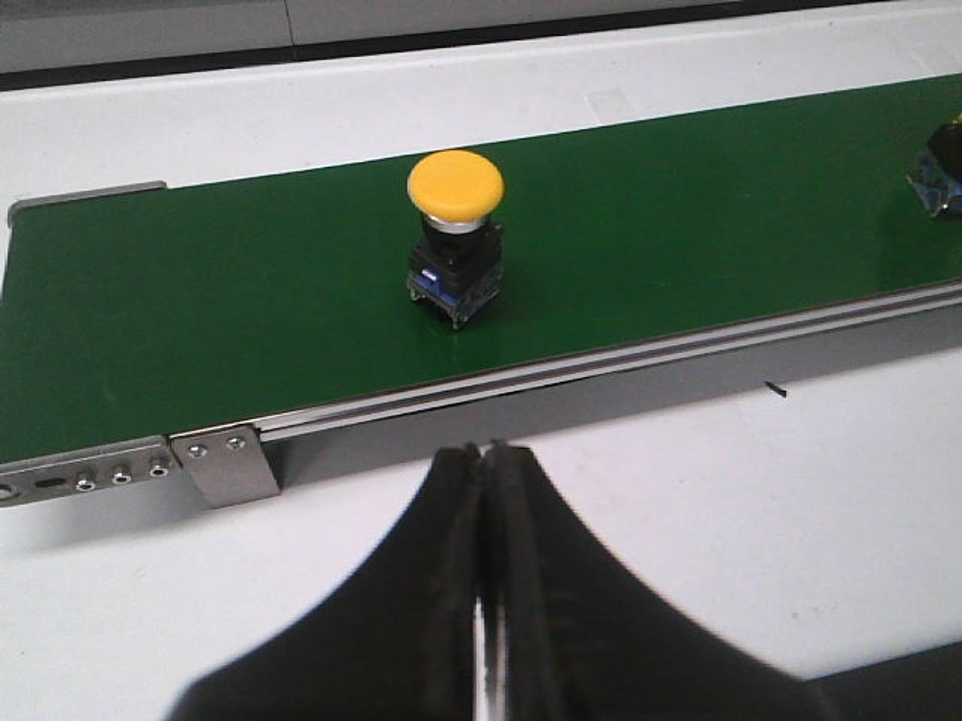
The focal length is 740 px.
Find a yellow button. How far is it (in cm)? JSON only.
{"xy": [456, 187], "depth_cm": 28.2}
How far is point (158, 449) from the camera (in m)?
0.304
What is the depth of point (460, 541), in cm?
8.9
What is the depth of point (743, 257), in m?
0.373
